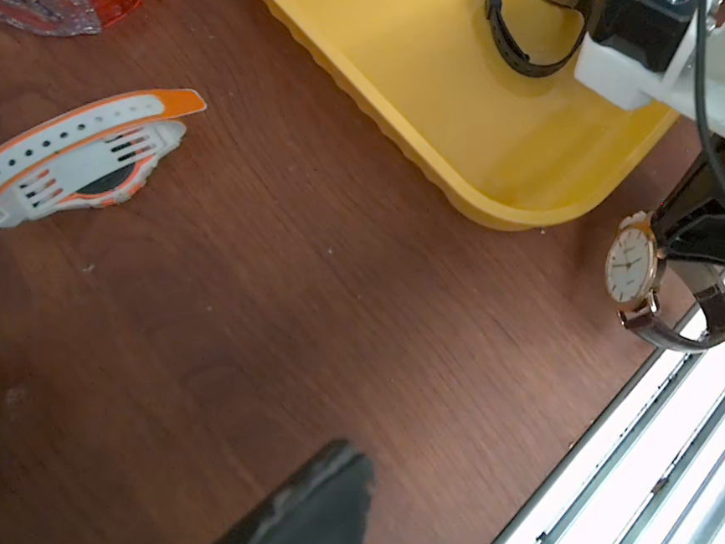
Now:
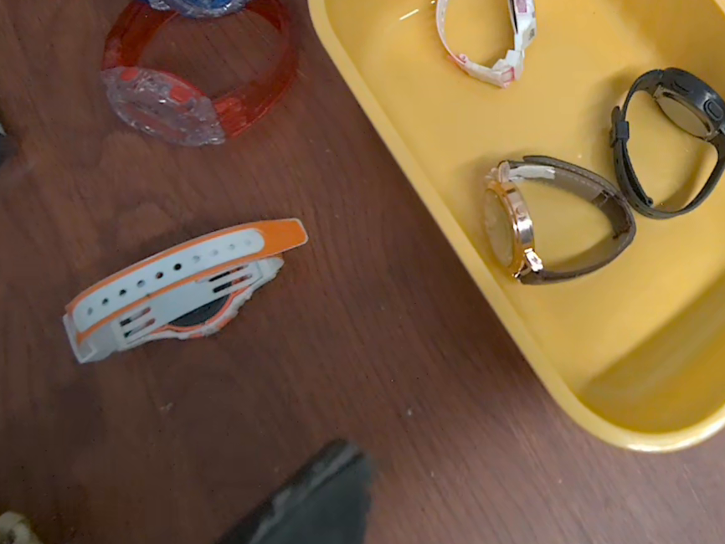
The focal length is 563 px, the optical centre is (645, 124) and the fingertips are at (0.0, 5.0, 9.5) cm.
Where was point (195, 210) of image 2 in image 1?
[82, 97]
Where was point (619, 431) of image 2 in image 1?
[521, 213]
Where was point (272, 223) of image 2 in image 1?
[168, 92]
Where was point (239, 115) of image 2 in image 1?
[113, 2]
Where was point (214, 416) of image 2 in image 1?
[139, 271]
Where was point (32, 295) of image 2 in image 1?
out of view
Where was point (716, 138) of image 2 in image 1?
[580, 3]
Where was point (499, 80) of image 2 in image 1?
out of view
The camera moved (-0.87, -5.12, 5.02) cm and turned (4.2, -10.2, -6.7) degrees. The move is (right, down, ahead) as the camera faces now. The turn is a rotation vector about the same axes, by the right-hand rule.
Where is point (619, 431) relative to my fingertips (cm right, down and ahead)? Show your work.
Same point in image 1: (521, 213)
Lens distortion: small
With the camera's turn undone = (521, 213) rotated by (-4.2, 10.2, 6.7) degrees = (610, 244)
Disparity in y = 244 - 431 = -187 px
Pixels from centre = 244 - 124 = 120 px
Depth = (focal length * move down - pixels from centre * move ahead) / disparity = (563 * (-5.12) - 120 * 5.02) / (-187) = (-2882.56 - 602.4) / (-187) = -3484.96 / (-187) = 18.6 cm
Right of the camera ~ -0.9 cm
Down from the camera ~ 9.5 cm
From the fingertips = (right, down, depth) - fingertips = (-0.9, 9.5, 18.6) - (0.0, 5.0, 9.5) = (-0.9, 4.5, 9.1) cm
Between the fingers? no
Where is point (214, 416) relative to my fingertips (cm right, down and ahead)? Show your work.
Same point in image 1: (139, 271)
Lens distortion: small
With the camera's turn undone = (139, 271) rotated by (-4.2, 10.2, 6.7) degrees = (276, 245)
Disparity in y = 245 - 416 = -171 px
Pixels from centre = 245 - 124 = 121 px
Depth = (focal length * move down - pixels from centre * move ahead) / disparity = (563 * (-5.12) - 121 * 5.02) / (-171) = (-2882.56 - 607.42) / (-171) = -3489.98 / (-171) = 20.4 cm
Right of the camera ~ -15.6 cm
Down from the camera ~ 9.9 cm
From the fingertips = (right, down, depth) - fingertips = (-15.6, 9.9, 20.4) - (0.0, 5.0, 9.5) = (-15.6, 4.9, 10.9) cm
Between the fingers? no
